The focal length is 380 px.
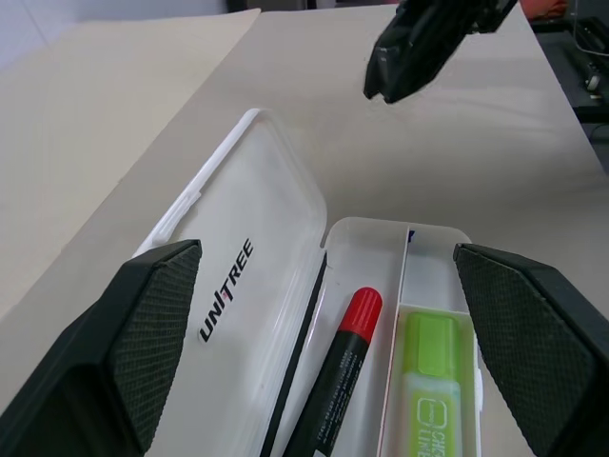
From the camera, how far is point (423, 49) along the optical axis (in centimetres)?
18.5

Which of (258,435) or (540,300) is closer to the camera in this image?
(540,300)

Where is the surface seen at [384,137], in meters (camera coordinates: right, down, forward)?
(0.069, -0.079, 0.326)

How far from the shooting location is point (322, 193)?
28.4 centimetres

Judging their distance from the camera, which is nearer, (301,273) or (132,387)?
(132,387)

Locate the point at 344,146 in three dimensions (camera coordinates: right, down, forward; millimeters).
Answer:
(34, -71, 324)

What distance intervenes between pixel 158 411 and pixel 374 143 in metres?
0.286

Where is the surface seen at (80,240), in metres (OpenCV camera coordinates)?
(-0.177, 0.009, 0.293)

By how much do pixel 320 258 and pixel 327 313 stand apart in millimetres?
37

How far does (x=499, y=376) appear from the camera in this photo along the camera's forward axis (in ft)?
0.261

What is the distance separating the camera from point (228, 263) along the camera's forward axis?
0.167m

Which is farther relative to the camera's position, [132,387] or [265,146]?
[265,146]

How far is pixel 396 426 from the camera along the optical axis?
0.161 m

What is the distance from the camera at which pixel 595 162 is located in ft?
0.893

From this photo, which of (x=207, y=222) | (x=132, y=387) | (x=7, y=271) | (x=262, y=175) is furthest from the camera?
(x=7, y=271)

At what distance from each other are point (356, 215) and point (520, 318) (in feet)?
0.640

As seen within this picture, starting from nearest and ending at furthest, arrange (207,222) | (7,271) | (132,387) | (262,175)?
(132,387) < (207,222) < (262,175) < (7,271)

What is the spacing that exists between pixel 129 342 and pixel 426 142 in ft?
0.979

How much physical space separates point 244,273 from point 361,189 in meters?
0.135

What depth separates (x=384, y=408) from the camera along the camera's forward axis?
169 millimetres

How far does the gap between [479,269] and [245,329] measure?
115 millimetres

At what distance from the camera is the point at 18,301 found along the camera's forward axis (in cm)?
25.9

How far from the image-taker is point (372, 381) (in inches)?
7.20
